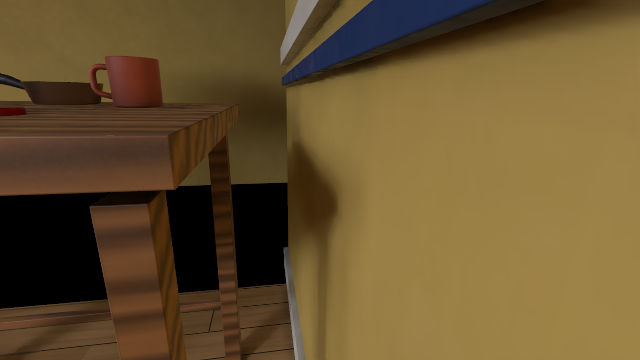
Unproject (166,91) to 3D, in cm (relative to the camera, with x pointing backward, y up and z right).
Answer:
(-274.4, 79.6, -138.1)

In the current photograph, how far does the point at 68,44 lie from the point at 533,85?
341.2cm

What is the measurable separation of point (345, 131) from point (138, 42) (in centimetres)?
293.7

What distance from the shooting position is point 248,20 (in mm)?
2703

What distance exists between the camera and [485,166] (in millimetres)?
144

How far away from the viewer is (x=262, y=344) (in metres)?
1.129

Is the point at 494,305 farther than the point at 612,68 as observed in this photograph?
Yes

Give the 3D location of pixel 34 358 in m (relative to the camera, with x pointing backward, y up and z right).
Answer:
(-1.054, -0.617, -0.986)

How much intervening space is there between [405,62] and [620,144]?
0.508ft

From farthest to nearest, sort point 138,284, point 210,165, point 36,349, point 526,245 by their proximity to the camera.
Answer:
point 36,349 > point 210,165 > point 138,284 > point 526,245

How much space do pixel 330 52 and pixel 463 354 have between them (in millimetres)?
326

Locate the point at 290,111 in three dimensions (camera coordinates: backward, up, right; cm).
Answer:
(-124.1, 27.9, -12.0)

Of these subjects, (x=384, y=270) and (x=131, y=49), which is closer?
(x=384, y=270)

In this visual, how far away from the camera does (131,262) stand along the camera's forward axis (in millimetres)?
294

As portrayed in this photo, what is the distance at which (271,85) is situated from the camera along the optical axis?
288.4cm

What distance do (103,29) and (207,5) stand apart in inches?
34.42

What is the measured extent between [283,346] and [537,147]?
1204mm

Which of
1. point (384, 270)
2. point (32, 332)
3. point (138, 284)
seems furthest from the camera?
point (32, 332)

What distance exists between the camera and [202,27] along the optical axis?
2657 mm

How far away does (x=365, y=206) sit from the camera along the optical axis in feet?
1.061

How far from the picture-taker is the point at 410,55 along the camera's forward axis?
8.43 inches

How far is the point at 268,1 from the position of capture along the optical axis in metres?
2.689

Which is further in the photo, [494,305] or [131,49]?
[131,49]
